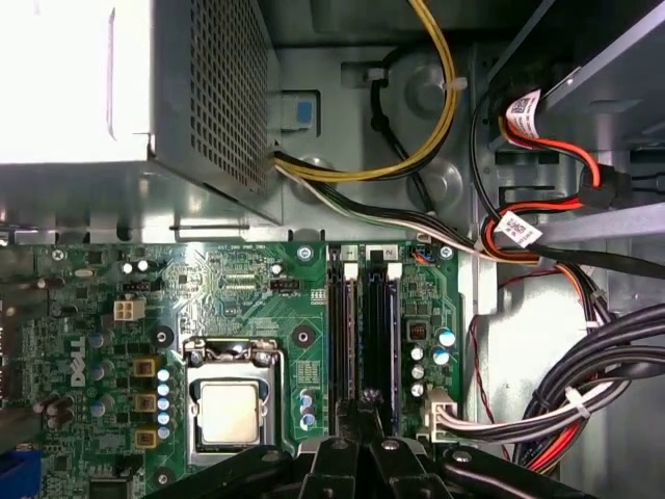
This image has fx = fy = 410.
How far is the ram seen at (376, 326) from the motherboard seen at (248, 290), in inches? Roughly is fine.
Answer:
3in or so.
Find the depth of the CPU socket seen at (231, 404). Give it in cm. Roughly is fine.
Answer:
Roughly 21cm.
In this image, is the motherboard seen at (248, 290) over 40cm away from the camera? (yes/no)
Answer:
No
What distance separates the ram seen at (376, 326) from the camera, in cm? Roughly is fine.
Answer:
20cm or so.
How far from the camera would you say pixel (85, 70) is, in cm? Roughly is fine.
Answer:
The depth is 7cm.
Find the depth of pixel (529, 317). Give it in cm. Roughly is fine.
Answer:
Depth: 22cm.
